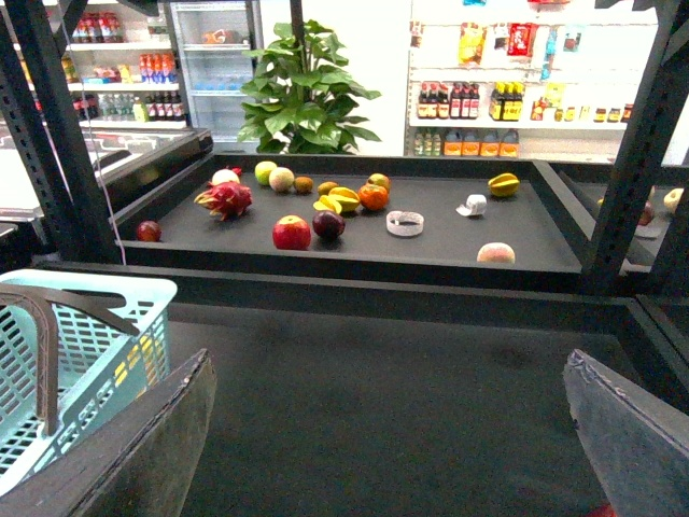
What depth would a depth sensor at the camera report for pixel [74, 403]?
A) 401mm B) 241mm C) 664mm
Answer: A
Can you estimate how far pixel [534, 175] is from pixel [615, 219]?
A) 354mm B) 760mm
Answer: B
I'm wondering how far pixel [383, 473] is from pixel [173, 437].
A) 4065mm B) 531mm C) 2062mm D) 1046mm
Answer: B
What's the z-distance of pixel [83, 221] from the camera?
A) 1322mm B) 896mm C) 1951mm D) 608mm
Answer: B
